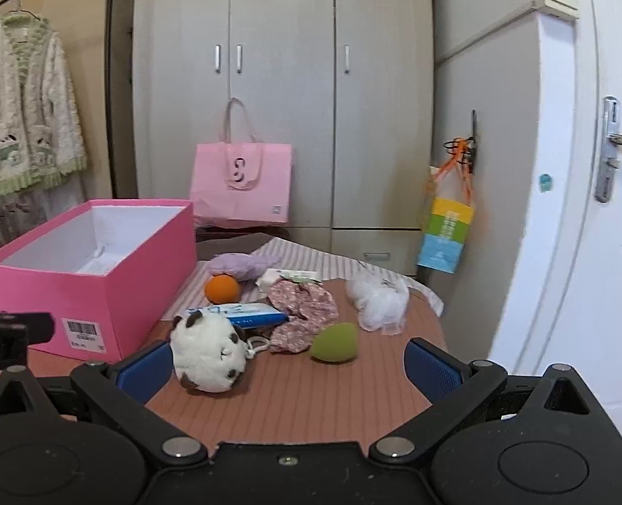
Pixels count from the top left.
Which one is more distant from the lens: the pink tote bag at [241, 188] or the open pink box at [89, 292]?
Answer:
the pink tote bag
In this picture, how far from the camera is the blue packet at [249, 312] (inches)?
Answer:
15.5 in
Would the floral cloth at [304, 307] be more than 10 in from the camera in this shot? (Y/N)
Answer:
Y
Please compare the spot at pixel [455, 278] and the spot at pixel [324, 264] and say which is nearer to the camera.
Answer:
the spot at pixel [324, 264]
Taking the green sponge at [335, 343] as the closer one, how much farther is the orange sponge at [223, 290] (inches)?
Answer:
3.7 in
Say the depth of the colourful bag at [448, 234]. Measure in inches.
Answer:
33.8 in
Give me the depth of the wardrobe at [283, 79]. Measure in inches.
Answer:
43.3 in
